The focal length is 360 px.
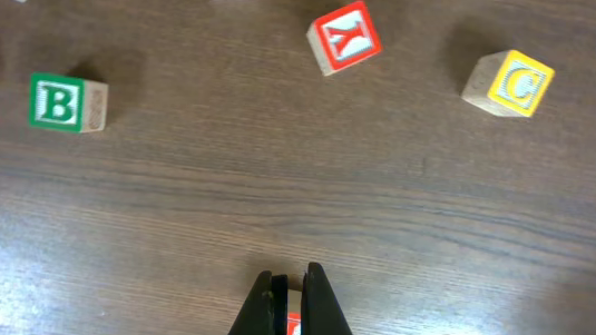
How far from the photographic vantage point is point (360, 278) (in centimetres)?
25.7

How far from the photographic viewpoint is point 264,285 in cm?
8.1

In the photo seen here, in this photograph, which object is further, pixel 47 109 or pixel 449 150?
pixel 449 150

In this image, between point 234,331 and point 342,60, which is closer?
point 234,331

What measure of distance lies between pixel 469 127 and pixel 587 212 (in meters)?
0.107

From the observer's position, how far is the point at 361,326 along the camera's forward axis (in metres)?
0.262

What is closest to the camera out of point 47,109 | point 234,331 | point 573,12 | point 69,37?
point 234,331

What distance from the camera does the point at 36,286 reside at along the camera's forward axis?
9.48 inches

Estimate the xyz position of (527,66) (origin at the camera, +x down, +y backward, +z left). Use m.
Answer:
(-0.058, -0.211, -0.131)

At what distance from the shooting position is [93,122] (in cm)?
21.0

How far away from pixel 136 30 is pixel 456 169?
22.8 centimetres

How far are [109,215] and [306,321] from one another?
0.693 ft

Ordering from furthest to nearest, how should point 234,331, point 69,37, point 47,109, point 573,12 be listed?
point 573,12 → point 69,37 → point 47,109 → point 234,331

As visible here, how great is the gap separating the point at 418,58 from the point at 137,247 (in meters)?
0.225

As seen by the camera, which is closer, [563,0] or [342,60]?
[342,60]

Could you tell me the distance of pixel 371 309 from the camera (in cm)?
26.1

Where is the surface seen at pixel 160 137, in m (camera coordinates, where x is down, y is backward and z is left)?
(-0.020, -0.232, 0.090)

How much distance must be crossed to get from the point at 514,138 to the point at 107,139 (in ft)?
0.887

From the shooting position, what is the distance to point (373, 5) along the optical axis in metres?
0.229

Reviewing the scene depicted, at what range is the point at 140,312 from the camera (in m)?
0.249

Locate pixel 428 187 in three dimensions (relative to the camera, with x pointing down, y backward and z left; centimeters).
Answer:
(1.4, -25.0, -8.8)

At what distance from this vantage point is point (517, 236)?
26.0cm

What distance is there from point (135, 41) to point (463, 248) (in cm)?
26.0
